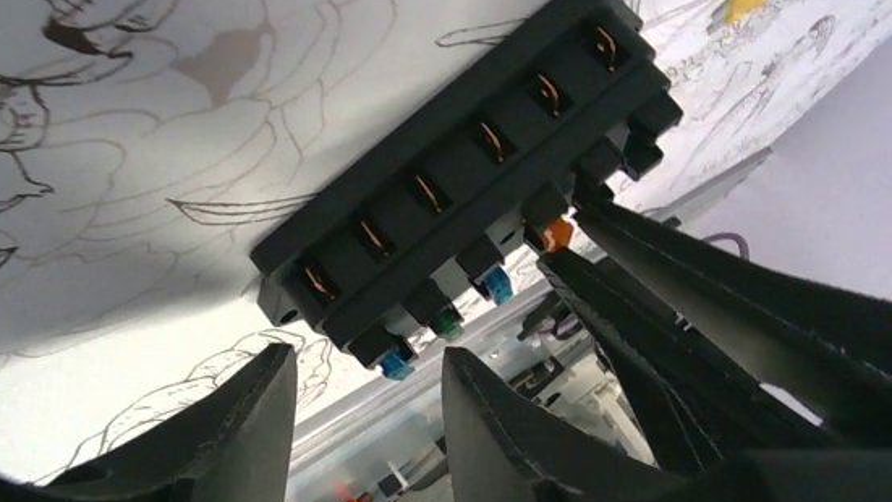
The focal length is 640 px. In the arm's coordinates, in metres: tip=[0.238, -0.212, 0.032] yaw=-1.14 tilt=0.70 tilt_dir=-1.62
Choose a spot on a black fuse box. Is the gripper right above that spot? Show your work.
Black fuse box: pixel (565, 107)
Where the gripper would land: (304, 299)
Gap right in the picture ≈ 0.062 m
Gap up in the picture ≈ 0.037 m
Picture right, in the arm's axes = (cos(yaw), sin(yaw)) = (cos(-1.14), sin(-1.14)) = (0.418, -0.909)
Picture up, in the arm's axes = (-sin(yaw), cos(yaw)) = (0.909, 0.418)
Move = gap right × picture right + gap up × picture up = 0.062 × (0.418, -0.909) + 0.037 × (0.909, 0.418) = (0.060, -0.041) m
Goal = tip + move = (0.238, -0.212) + (0.060, -0.041) = (0.298, -0.253) m
Length of the move = √(0.060² + (-0.041)²) = 0.073 m
Lined up (within 0.02 m)? 0.073 ≥ 0.02, so no
